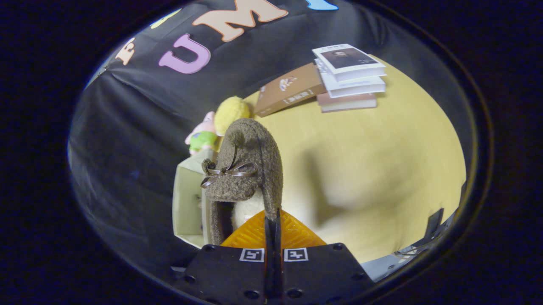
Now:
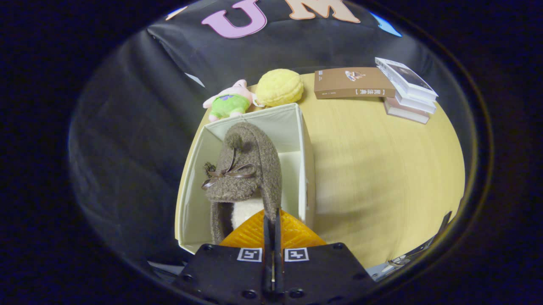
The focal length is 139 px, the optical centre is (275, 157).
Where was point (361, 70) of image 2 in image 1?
[295, 72]
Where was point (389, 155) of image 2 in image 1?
[319, 157]
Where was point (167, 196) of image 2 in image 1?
hidden
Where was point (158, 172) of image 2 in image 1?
[170, 197]
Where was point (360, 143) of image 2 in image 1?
[290, 152]
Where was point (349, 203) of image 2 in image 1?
hidden
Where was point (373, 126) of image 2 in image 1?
[304, 131]
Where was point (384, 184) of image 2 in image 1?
[311, 187]
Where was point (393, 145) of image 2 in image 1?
[324, 146]
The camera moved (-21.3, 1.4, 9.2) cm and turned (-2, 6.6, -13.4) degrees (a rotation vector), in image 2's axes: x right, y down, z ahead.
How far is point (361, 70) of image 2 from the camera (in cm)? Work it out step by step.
In image 1: (295, 72)
Lens distortion: too large to triangulate
Estimated depth: about 34.8 cm
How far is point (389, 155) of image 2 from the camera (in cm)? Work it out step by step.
In image 1: (319, 157)
Lens distortion: too large to triangulate
Estimated depth: about 26.0 cm
